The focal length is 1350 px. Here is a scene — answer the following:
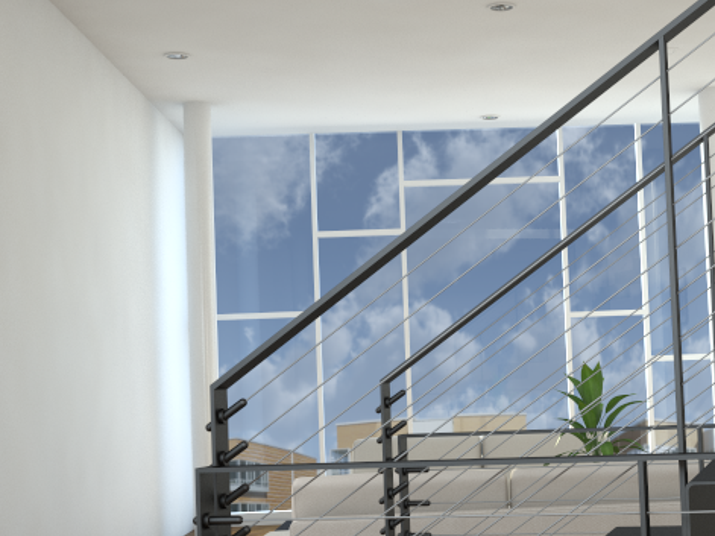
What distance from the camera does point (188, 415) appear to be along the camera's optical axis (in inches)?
325

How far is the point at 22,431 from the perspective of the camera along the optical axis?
493 centimetres

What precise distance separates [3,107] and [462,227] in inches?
158

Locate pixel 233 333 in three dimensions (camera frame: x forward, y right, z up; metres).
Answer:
(8.44, -0.76, -0.41)

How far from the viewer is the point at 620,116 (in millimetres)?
8135

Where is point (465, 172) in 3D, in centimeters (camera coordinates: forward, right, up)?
(845, 68, 60)

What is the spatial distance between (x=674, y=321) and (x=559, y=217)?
6.52 metres

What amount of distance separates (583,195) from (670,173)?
6.53 m

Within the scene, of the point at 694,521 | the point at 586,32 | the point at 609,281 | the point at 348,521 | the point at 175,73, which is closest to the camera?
the point at 694,521

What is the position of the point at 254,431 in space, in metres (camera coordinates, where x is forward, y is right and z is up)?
(8.38, -0.63, -1.01)

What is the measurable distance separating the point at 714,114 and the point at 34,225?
3899 mm

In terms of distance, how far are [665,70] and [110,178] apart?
4.76m

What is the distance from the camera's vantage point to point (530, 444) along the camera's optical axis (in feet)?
21.4

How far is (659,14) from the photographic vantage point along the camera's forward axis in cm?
586

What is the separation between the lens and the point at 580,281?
8.36 meters

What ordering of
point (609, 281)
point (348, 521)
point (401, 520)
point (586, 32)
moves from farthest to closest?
point (609, 281) → point (586, 32) → point (348, 521) → point (401, 520)

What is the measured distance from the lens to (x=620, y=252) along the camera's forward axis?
8.36 metres

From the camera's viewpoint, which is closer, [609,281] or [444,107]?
[444,107]

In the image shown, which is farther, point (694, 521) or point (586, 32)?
point (586, 32)

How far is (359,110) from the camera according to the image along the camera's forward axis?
780 centimetres

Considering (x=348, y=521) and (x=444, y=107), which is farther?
(x=444, y=107)

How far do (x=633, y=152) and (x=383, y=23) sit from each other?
297 cm

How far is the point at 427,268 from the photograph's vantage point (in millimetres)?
8411
